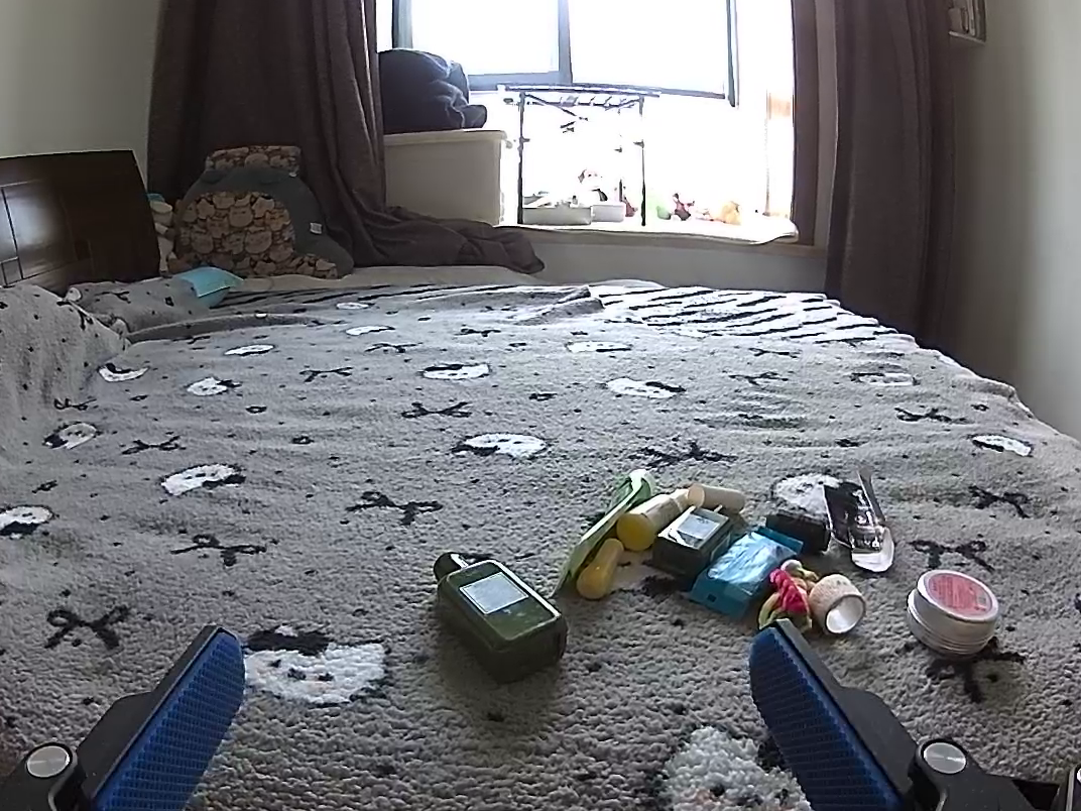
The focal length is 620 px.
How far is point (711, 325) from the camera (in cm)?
114.2
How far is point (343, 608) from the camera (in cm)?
39.5
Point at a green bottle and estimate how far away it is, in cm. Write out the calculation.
Position in the image: (513, 630)
Opposite edges: (461, 637), (527, 585)
Size in the image = sqrt((527 - 461)^2 + (637 - 585)^2) = 84 px
Actual size ≈ 4.9 cm
Depth = focal length * actual size / size in the image = 620 * 4.9 / 84 = 36.2 cm
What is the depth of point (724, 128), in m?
2.23
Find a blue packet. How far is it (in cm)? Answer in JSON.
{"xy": [738, 576], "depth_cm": 39.0}
